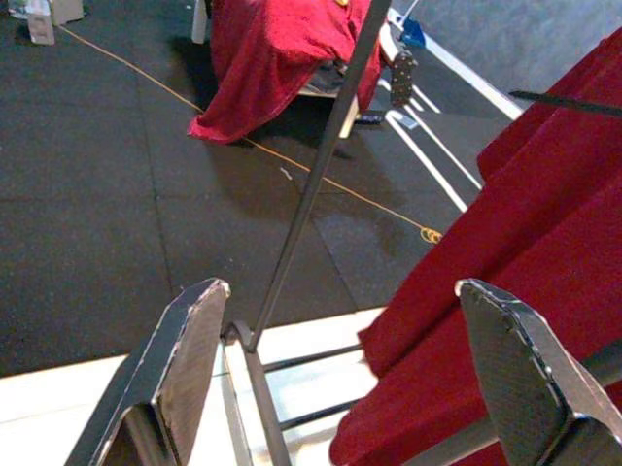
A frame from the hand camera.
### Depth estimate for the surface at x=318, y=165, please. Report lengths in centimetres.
Around 53.4 cm.

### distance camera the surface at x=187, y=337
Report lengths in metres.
0.081 m from the camera.

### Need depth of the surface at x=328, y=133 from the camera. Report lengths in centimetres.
Roughly 49.9 cm.

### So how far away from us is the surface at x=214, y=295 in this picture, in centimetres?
Roughly 9.9 cm from the viewpoint.

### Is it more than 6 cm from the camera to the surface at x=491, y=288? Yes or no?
Yes.

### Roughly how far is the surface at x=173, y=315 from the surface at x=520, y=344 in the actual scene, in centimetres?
Close to 7.3 cm.

